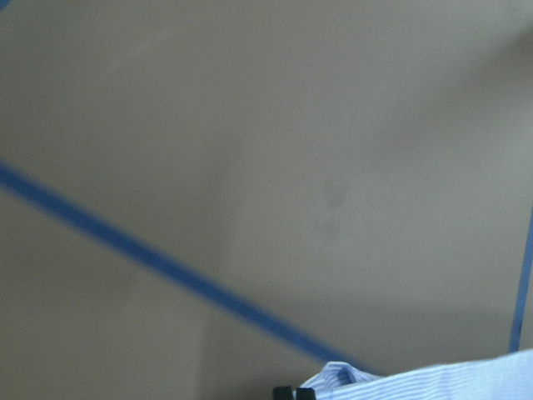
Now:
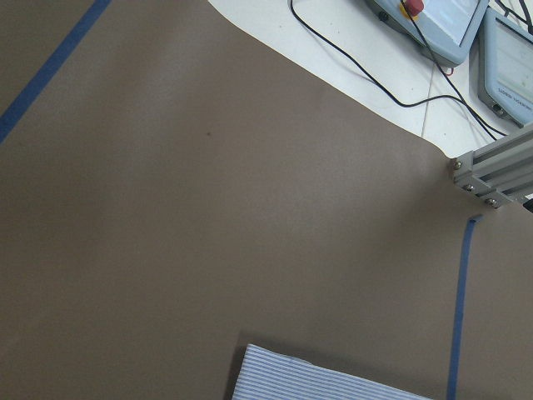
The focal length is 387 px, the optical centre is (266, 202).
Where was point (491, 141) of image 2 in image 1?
out of view
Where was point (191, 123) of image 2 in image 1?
out of view
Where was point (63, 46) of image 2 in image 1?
out of view
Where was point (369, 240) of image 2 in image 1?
[467, 58]
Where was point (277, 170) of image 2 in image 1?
out of view
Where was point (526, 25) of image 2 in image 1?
out of view
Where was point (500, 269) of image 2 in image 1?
out of view
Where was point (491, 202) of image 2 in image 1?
out of view
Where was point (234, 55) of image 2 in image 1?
out of view
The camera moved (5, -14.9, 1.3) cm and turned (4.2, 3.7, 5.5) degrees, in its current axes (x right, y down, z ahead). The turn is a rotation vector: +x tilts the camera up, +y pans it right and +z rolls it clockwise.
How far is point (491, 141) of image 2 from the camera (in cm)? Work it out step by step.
Match in image 1: out of view, so can't triangulate
Estimated depth ≈ 64.2 cm
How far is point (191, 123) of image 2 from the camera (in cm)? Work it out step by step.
Match in image 1: out of view, so can't triangulate
Estimated depth ≈ 30.7 cm
